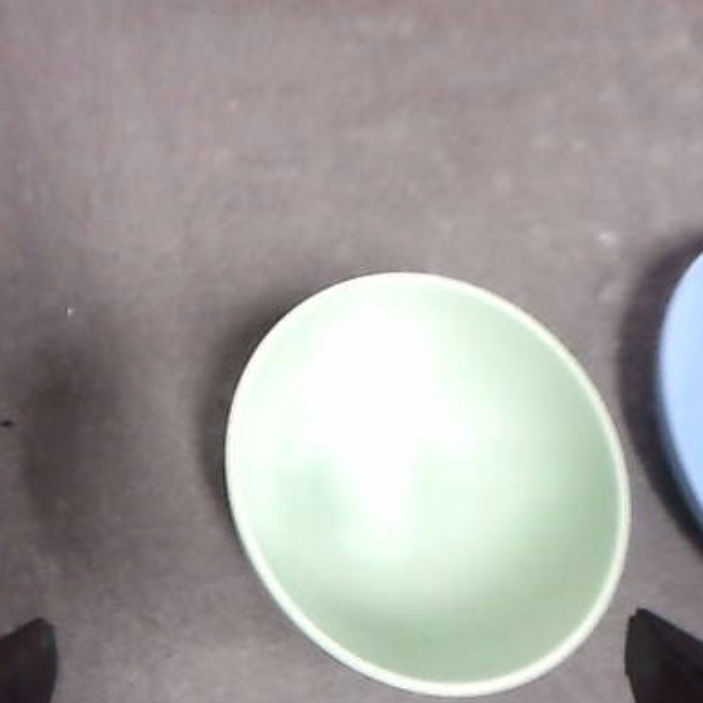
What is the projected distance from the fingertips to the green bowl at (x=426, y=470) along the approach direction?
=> Approx. 7.3in.
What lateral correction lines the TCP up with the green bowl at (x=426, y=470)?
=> Right: 1.2in.
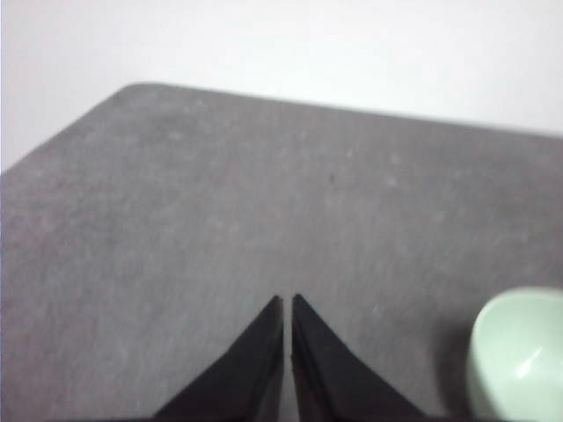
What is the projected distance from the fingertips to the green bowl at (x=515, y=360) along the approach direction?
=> Approx. 4.0in.
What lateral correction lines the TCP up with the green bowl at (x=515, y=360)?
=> Right: 5.7in.
